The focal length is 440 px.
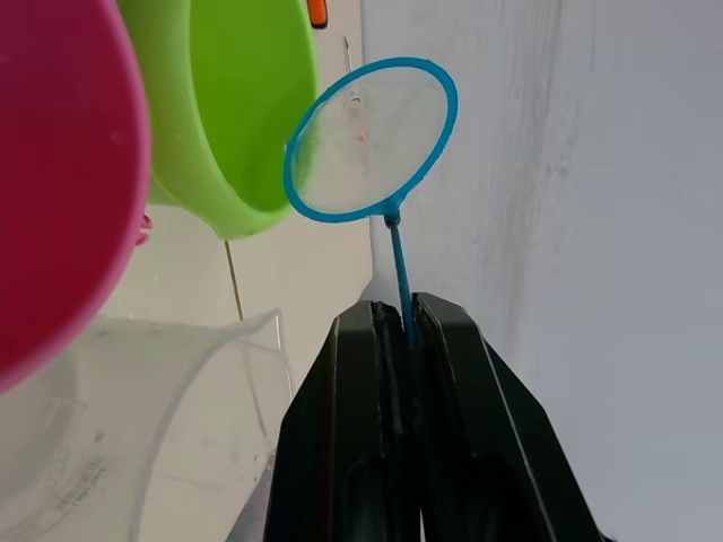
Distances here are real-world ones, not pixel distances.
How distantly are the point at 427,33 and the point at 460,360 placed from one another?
0.630m

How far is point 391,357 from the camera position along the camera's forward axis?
0.075 m

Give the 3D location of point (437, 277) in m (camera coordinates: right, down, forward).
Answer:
(0.130, 0.016, 0.755)

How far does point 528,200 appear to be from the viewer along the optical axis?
2.168 feet

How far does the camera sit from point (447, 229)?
0.713 metres

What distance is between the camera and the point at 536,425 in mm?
60

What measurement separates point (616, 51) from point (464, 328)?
59.5 centimetres

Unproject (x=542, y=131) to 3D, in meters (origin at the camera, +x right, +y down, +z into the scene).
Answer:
(0.255, -0.191, 0.617)

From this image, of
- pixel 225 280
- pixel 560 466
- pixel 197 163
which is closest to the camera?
pixel 560 466

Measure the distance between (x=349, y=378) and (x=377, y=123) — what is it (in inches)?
5.36

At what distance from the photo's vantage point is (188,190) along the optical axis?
0.551 feet

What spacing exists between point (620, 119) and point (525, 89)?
0.126 m

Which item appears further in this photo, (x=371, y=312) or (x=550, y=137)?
(x=550, y=137)

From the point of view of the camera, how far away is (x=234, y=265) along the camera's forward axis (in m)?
0.347

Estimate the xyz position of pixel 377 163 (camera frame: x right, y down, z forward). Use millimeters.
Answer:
(7, -41, 173)

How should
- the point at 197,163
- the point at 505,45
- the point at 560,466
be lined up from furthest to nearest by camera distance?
1. the point at 505,45
2. the point at 197,163
3. the point at 560,466

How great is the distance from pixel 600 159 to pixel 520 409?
61.0cm

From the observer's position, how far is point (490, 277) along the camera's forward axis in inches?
28.72

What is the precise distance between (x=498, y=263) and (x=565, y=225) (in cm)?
12.5

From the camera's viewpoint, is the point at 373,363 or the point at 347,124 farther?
the point at 347,124

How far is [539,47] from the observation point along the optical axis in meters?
0.574

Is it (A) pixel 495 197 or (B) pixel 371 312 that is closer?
(B) pixel 371 312

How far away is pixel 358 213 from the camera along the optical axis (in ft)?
0.553
